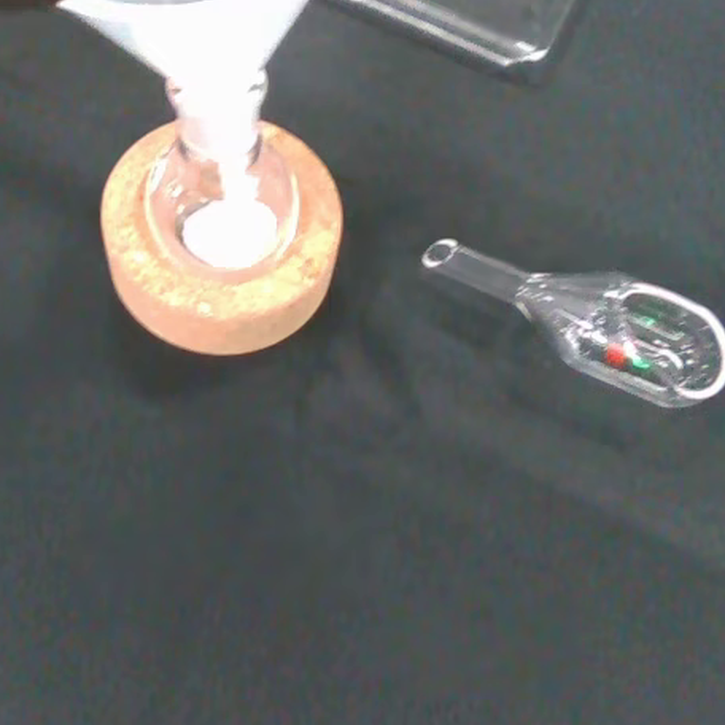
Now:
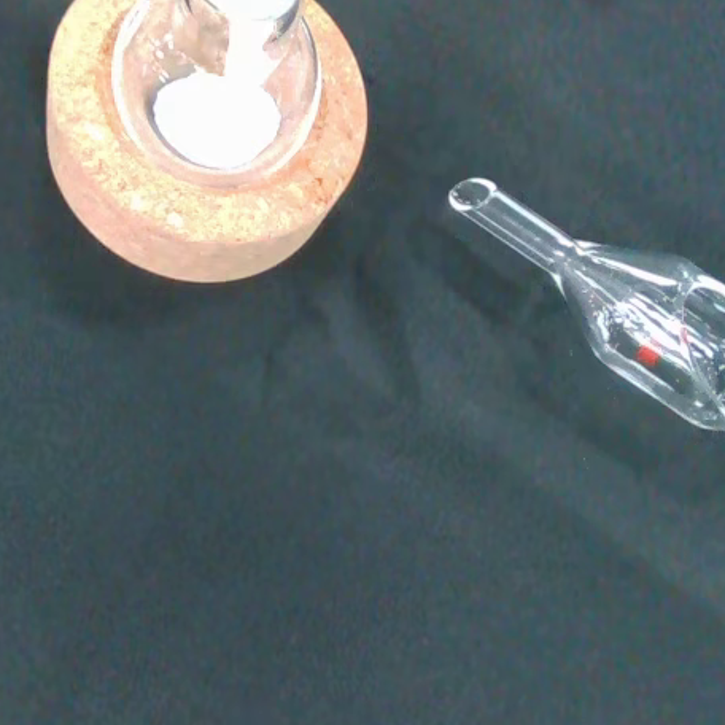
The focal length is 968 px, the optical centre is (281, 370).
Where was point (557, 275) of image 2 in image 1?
[521, 304]
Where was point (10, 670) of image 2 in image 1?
[129, 658]
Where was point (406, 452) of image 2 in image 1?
[418, 460]
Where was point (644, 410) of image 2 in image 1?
[618, 402]
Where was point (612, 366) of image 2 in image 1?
[583, 370]
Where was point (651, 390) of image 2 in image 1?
[620, 384]
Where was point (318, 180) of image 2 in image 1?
[309, 261]
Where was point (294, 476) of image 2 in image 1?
[329, 490]
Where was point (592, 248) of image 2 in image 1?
[547, 278]
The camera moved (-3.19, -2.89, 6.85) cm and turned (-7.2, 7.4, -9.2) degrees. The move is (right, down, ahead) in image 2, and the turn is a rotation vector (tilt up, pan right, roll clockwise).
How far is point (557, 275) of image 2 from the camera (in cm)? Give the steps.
Match in image 1: (521, 304)
Lens distortion: small
Corrected for the turn = (521, 304) rotated by (7.2, -7.4, 9.2) degrees = (412, 213)
Disparity in x = 412 − 557 = -145 px
Pixels from centre = 412 − 281 = 131 px
Depth = (focal length × move right − pixels from centre × move ahead) ÷ disparity = (968 × (-3.19) − 131 × 6.85) ÷ (-145) = (-3087.92 − 897.35) ÷ (-145) = -3985.27 ÷ (-145) = 27.5 cm
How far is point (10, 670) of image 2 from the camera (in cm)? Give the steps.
Match in image 1: (129, 658)
Lens distortion: small
Corrected for the turn = (129, 658) rotated by (7.2, -7.4, 9.2) degrees = (-31, 499)
Disparity in y = 499 − 670 = -171 px
Pixels from centre = 499 − 370 = 129 px
Depth = (focal length × move down − pixels from centre × move ahead) ÷ disparity = (968 × (-2.89) − 129 × 6.85) ÷ (-171) = (-2797.52 − 883.65) ÷ (-171) = -3681.17 ÷ (-171) = 21.5 cm
